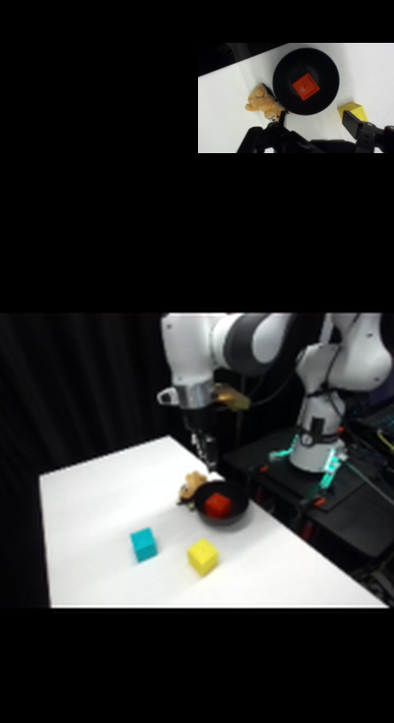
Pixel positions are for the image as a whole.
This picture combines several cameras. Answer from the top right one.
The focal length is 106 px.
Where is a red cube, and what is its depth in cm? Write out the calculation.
Position in the image: (306, 86)
Edge pixels: (297, 92), (314, 80)
Apparent size = sqrt((314 - 297)**2 + (92 - 80)**2) = 21 px
Physical size ~ 6.1 cm
Distance from the camera = focal length * physical size / apparent size = 106 * 6.1 / 21 = 30.8 cm
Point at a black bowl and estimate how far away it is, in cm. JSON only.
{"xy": [285, 72], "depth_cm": 31.8}
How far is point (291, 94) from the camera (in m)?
0.34
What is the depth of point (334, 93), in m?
0.29
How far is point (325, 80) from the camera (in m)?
0.32
